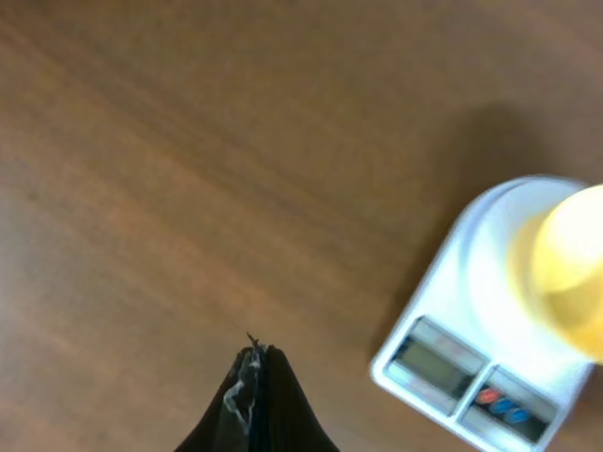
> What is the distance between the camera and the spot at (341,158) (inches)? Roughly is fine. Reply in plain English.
The depth is 14 inches.
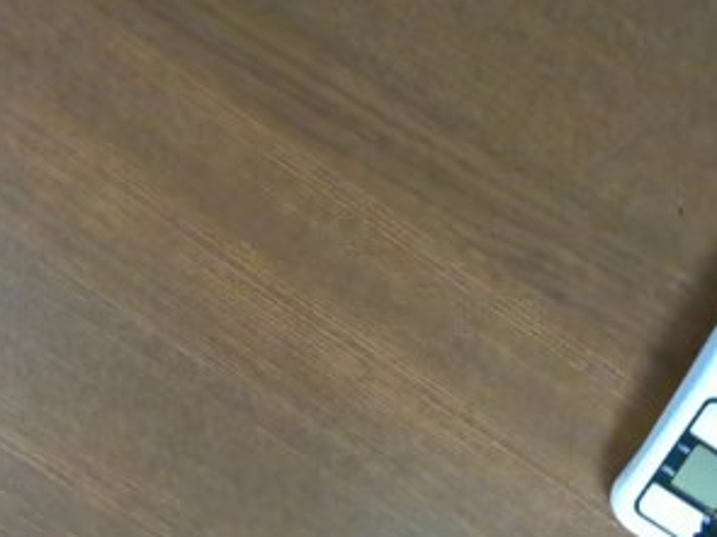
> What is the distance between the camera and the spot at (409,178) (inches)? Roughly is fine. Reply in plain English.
The depth is 13 inches.
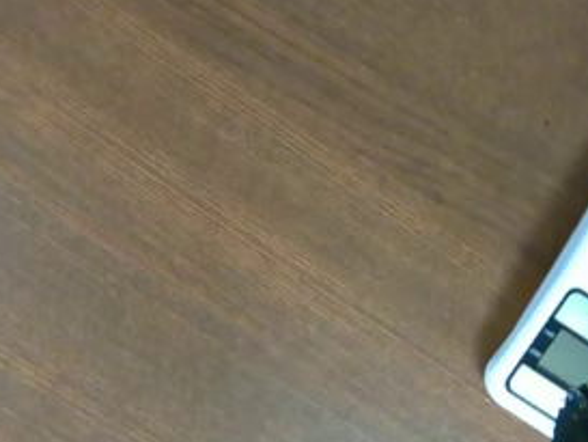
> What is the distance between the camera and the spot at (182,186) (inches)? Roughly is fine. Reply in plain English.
The depth is 13 inches.
